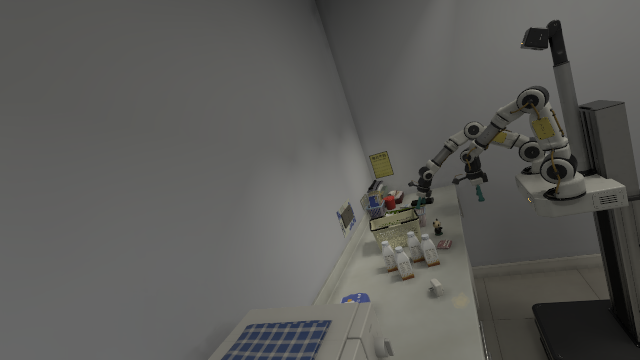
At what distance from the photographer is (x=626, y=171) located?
112.6 centimetres

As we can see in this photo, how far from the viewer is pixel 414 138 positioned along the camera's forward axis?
2.294 m

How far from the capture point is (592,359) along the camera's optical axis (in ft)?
4.164

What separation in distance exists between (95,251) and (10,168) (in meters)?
0.197

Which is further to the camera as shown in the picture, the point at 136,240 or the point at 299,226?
the point at 299,226

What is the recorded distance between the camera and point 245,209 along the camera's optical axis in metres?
1.011

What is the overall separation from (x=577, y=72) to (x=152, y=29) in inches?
90.34

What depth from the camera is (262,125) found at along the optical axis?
4.020ft

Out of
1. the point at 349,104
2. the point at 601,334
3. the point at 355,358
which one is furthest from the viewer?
the point at 349,104

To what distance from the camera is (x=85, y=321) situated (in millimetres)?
549

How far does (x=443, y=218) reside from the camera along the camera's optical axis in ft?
5.779

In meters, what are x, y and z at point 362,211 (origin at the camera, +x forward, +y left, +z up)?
(2.092, -0.295, -0.218)

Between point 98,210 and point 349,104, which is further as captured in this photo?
point 349,104

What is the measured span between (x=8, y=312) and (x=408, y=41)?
2319mm

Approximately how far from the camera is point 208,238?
2.768 ft

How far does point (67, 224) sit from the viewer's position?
0.560 metres

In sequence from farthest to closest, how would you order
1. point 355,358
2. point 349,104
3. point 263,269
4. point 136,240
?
point 349,104, point 263,269, point 136,240, point 355,358

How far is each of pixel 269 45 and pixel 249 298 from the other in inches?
44.66

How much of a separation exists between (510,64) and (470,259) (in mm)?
1451

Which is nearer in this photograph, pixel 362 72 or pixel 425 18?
pixel 425 18

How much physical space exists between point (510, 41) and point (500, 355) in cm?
189.7

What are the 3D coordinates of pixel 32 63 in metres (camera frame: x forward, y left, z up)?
(0.571, 0.544, 0.220)

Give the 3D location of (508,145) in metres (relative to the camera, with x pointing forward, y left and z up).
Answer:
(1.456, -0.910, 0.167)
